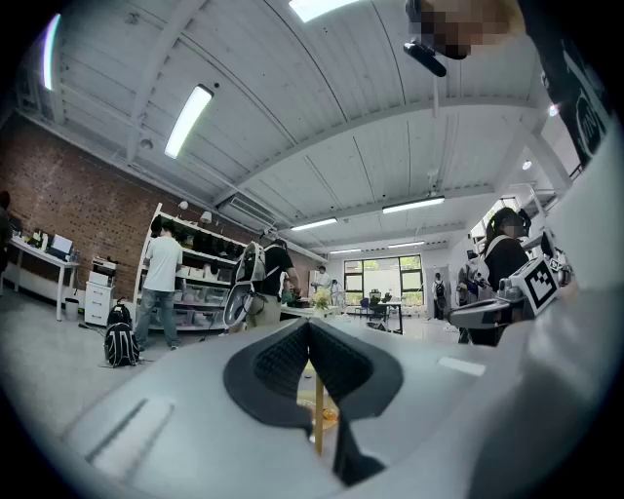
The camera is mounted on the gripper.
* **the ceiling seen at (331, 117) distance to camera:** 5ft.
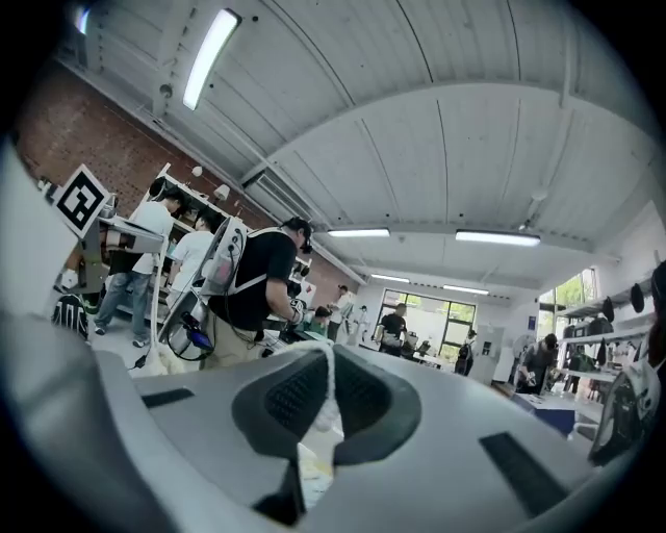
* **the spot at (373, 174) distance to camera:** 6ft.
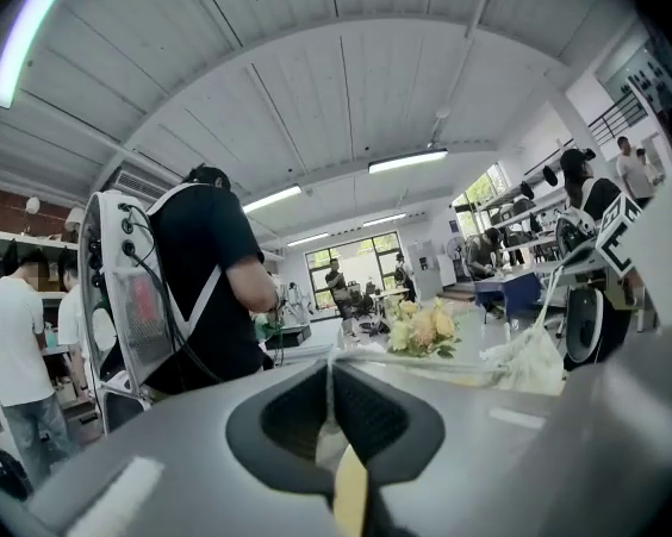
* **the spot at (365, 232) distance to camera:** 17ft.
